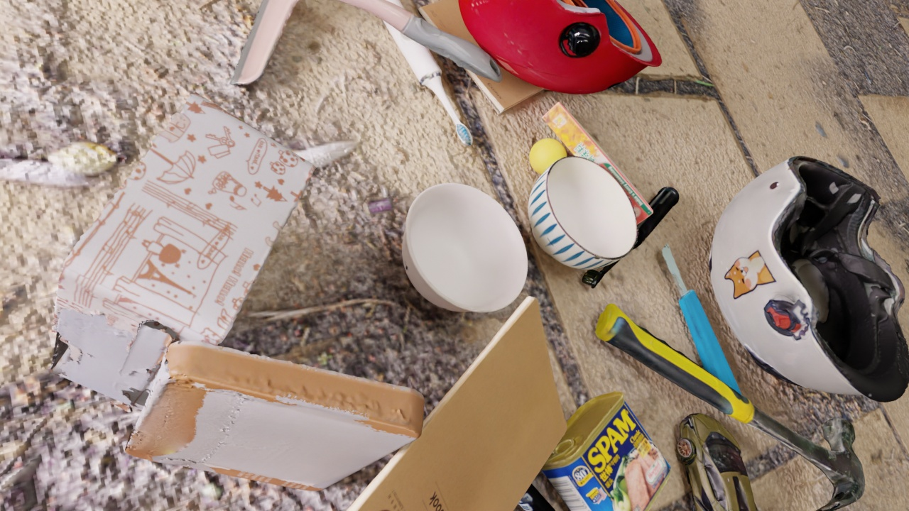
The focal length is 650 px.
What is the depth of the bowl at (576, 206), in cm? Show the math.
Edges: (583, 158), (583, 270)
Physical span ≈ 11.4 cm
Apparent span = 270 − 158 = 112 px
Distance = focal length × physical span / apparent span = 650 × 11.4 / 112 = 66.2 cm
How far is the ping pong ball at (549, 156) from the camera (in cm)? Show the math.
Edges: (530, 166), (562, 144)
Physical span ≈ 4.2 cm
Apparent span = √((562 − 530)² + (166 − 144)²) = 39 px
Distance = focal length × physical span / apparent span = 650 × 4.2 / 39 = 70.0 cm
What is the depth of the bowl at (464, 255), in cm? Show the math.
Edges: (464, 184), (464, 312)
Physical span ≈ 11.0 cm
Apparent span = 312 − 184 = 128 px
Distance = focal length × physical span / apparent span = 650 × 11.0 / 128 = 55.9 cm
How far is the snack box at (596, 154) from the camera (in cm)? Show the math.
Edges: (549, 109), (645, 218)
Physical span ≈ 16.2 cm
Apparent span = √((645 − 549)² + (218 − 109)²) = 145 px
Distance = focal length × physical span / apparent span = 650 × 16.2 / 145 = 72.6 cm
